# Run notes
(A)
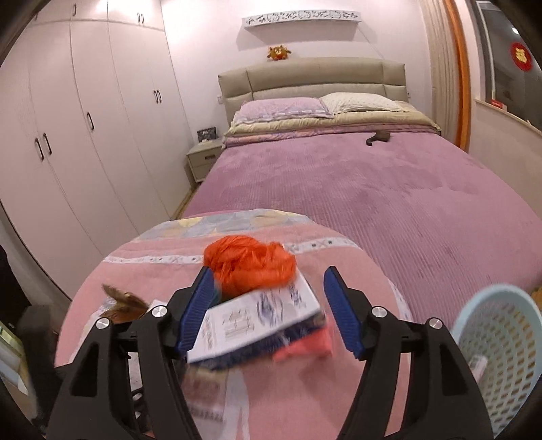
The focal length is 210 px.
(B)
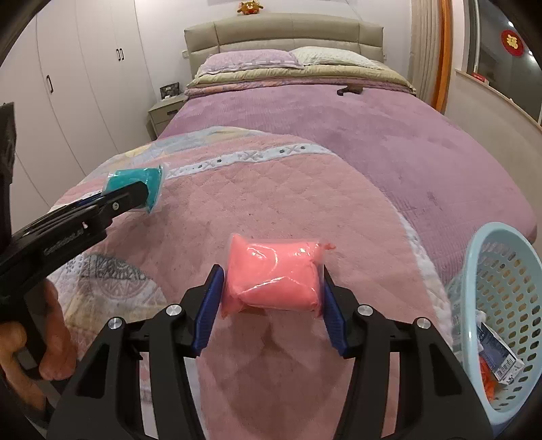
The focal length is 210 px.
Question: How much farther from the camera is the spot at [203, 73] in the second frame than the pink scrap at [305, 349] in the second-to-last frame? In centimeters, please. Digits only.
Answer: 98.1

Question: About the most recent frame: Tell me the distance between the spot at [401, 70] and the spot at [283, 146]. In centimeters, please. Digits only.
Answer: 261.7

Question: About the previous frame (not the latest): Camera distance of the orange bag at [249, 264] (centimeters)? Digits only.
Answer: 19.2

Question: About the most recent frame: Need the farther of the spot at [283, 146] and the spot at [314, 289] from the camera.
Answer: spot at [283, 146]

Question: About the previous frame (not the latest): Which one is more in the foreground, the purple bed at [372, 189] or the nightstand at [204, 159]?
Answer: purple bed

